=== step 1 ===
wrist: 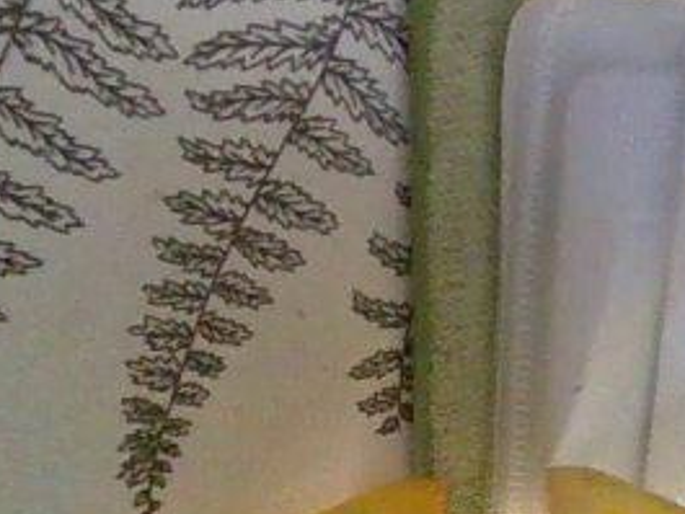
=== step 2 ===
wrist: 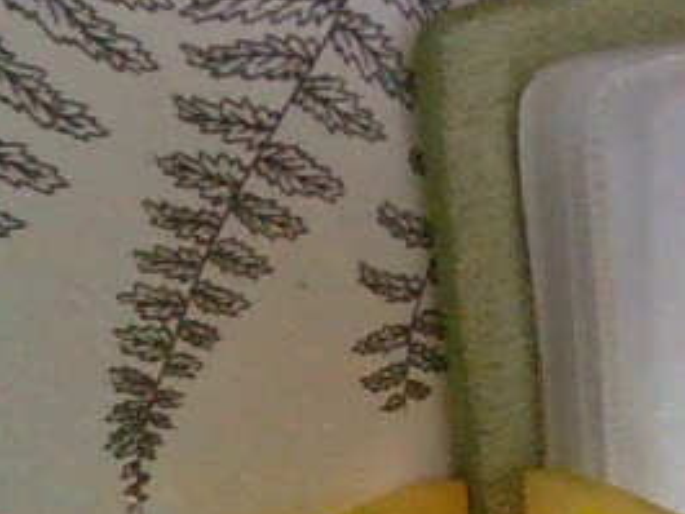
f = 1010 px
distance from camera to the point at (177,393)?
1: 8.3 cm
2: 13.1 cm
1
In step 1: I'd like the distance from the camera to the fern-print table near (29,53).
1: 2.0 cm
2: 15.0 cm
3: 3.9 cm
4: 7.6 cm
4
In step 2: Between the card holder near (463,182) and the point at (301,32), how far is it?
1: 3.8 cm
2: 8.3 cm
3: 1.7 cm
3
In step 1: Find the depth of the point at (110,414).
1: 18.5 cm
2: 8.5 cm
2
